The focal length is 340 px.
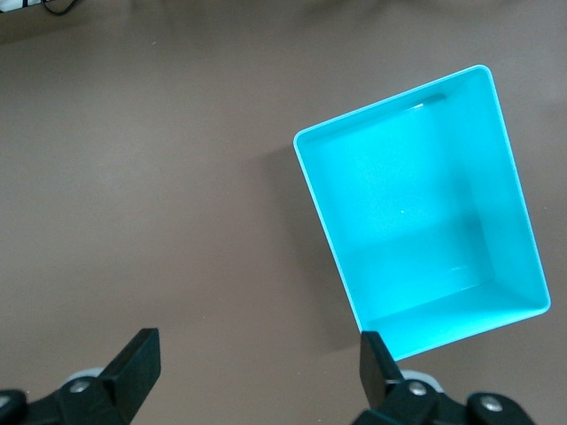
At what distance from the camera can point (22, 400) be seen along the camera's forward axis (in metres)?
0.106

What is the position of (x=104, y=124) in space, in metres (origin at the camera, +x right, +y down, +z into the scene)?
(-0.271, -0.134, 0.507)

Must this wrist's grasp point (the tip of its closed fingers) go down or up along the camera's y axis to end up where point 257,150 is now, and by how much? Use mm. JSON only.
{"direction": "up", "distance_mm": 153}

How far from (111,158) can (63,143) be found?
0.075 metres

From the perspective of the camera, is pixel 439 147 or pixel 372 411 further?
pixel 439 147

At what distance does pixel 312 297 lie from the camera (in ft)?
1.769

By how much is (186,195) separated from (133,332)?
244 millimetres

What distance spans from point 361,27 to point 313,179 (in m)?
0.224

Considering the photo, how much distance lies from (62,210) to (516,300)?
2.202 feet

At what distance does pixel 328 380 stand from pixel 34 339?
0.487 metres

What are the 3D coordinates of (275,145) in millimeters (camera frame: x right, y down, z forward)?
(-14, -101, 507)

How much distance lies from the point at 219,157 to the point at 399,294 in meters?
0.348

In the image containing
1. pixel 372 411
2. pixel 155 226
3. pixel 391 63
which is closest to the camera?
pixel 372 411

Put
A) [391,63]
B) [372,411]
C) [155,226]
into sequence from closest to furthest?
1. [372,411]
2. [391,63]
3. [155,226]

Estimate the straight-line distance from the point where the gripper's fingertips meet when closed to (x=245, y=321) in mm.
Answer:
403

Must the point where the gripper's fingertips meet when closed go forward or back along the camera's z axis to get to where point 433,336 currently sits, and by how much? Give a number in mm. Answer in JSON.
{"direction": "forward", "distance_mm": 286}

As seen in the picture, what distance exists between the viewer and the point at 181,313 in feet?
1.794

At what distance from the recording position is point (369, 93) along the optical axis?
49.4cm

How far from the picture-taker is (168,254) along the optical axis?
533 mm

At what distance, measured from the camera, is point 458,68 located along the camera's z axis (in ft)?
1.594

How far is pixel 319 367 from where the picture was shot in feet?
1.824

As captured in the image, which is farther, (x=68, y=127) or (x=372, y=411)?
(x=68, y=127)

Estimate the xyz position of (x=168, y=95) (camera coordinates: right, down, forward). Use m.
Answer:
(-0.171, -0.174, 0.499)

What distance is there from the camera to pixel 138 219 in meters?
0.527

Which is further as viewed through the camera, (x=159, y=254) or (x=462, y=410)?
(x=159, y=254)

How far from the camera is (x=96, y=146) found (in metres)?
0.512

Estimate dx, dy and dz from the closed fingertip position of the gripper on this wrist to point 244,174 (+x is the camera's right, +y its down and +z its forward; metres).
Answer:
(-0.051, -0.118, 0.350)
